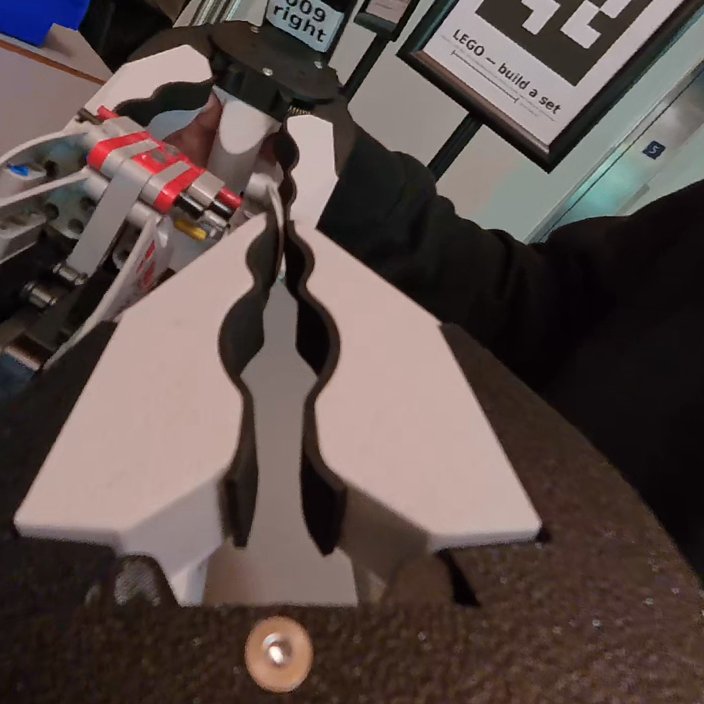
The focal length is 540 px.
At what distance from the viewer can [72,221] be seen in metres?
0.130

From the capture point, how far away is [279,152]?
0.829ft

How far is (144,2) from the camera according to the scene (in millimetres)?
808

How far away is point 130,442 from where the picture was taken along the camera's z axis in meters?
0.074

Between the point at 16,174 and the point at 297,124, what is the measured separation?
0.517 ft

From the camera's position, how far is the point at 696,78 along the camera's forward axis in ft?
10.672

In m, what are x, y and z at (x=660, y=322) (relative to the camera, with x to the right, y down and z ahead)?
(0.176, -0.022, 0.346)

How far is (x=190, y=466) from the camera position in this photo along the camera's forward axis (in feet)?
0.236

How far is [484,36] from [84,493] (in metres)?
0.734

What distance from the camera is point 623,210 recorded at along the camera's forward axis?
3705 mm

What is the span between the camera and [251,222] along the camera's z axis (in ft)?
0.396

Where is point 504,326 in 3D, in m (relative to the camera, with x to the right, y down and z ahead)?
(0.110, -0.024, 0.426)

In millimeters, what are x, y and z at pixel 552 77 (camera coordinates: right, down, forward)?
(235, -332, 647)

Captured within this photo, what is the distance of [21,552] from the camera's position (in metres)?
0.061
